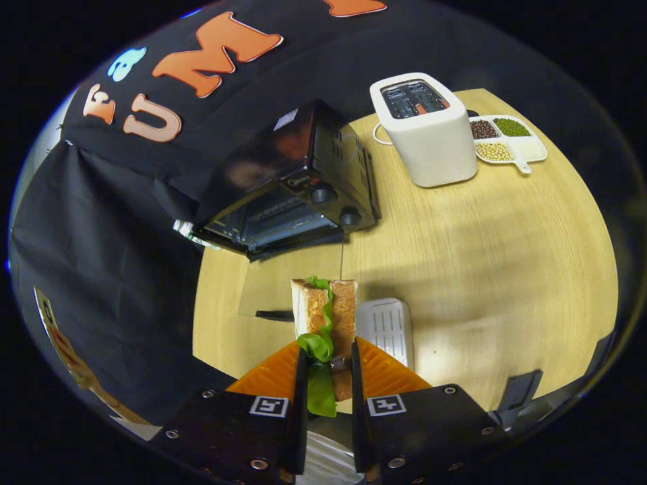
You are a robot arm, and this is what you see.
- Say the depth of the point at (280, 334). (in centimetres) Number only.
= 40.5
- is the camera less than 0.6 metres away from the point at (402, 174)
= yep
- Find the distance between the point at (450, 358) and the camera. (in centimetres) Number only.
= 22.7
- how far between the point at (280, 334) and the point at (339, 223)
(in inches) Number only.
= 10.9
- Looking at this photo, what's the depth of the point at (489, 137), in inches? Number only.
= 11.9
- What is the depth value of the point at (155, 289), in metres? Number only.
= 0.777
